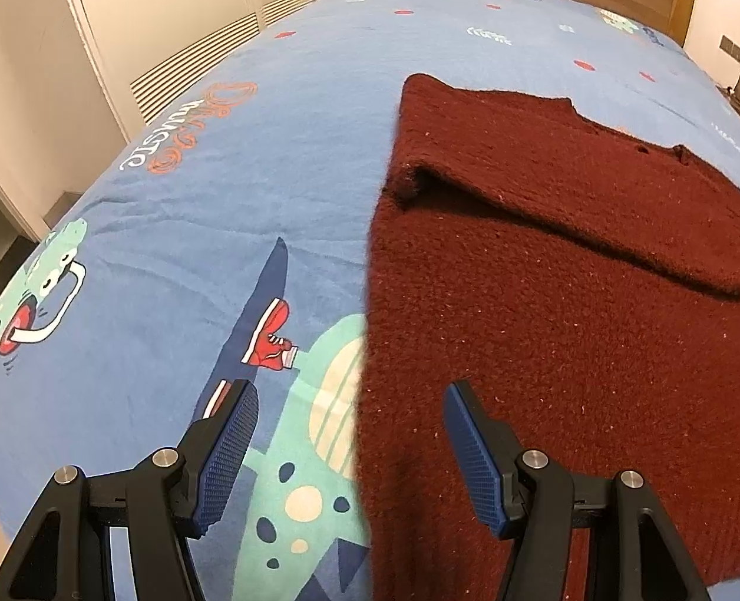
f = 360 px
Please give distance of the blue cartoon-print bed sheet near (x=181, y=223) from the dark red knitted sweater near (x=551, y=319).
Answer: distance from the blue cartoon-print bed sheet near (x=181, y=223) to the dark red knitted sweater near (x=551, y=319) is roughly 0.260 m
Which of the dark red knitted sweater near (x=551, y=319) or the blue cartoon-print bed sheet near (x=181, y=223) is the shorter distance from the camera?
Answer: The nearer to the camera, of the dark red knitted sweater near (x=551, y=319) and the blue cartoon-print bed sheet near (x=181, y=223), is the dark red knitted sweater.
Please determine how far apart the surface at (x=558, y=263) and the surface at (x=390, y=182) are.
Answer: In the real scene, the surface at (x=558, y=263) and the surface at (x=390, y=182) are separated by 0.114 m, point to point.
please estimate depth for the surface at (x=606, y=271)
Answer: From the lens, the surface at (x=606, y=271) is about 0.190 m away.
